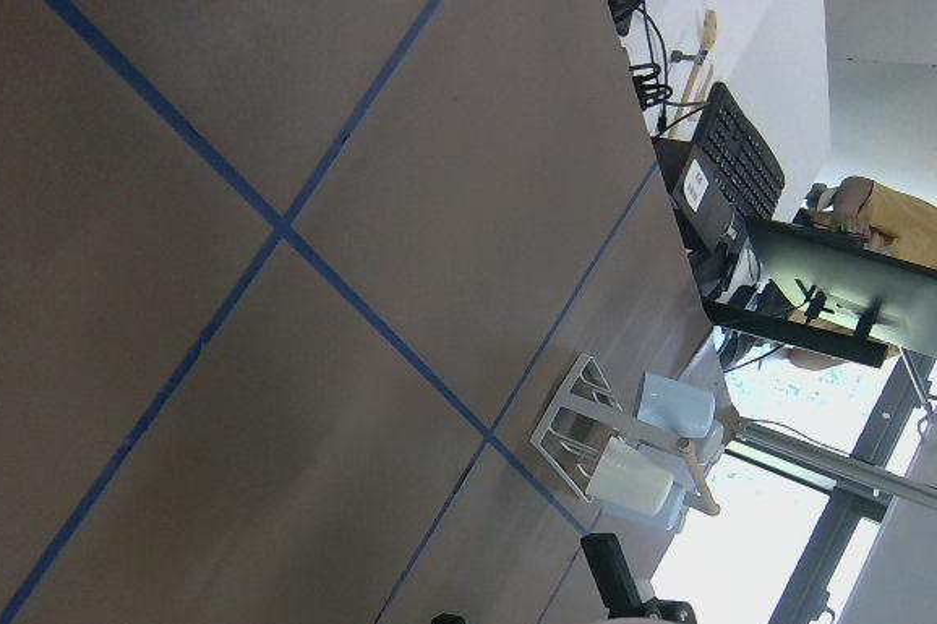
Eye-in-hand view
Q: How wide does the cup at 675,406 measure? [centimetres]
A: 5.6 cm.
Q: How long is the cup at 675,406? [centimetres]
A: 8.9 cm.
